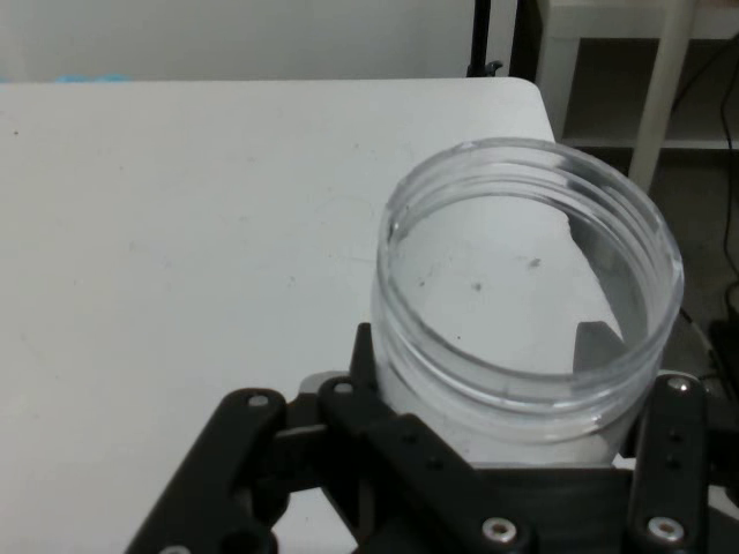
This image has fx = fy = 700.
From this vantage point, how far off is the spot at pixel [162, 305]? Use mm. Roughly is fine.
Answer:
The spot at pixel [162, 305] sits about 481 millimeters away.
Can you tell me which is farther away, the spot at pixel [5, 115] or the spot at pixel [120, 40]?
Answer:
The spot at pixel [120, 40] is further.
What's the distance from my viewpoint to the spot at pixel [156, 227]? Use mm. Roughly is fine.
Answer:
The spot at pixel [156, 227] sits about 538 millimeters away.
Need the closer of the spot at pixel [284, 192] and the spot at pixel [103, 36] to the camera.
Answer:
Should be the spot at pixel [284, 192].
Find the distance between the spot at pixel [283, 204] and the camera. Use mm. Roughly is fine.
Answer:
Approximately 551 millimeters.
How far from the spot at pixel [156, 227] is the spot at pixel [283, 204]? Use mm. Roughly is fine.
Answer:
roughly 98 millimeters
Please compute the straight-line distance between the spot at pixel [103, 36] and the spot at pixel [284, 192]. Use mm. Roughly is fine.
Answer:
Straight line: 614 millimeters.
